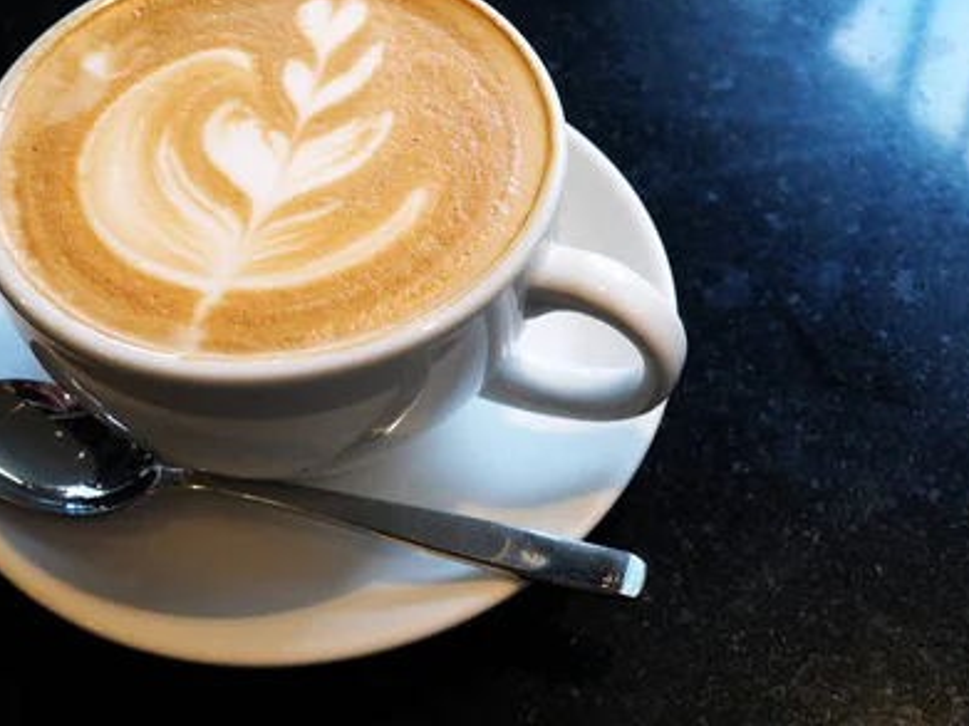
Going straight from the white saucer at pixel (x=278, y=556) to the metal spoon at pixel (x=122, y=474) covers 0.037 m.
Measured from the camera, the coffee at pixel (x=268, y=157) is 0.388 m away.
Comparing point (x=952, y=50) and the saucer rim at pixel (x=164, y=625), the smaller distance from the camera belongs to the saucer rim at pixel (x=164, y=625).
The camera sees the white saucer at pixel (x=278, y=556) at a depth of 0.382 m.
The depth of point (x=767, y=18) is 0.510 m.
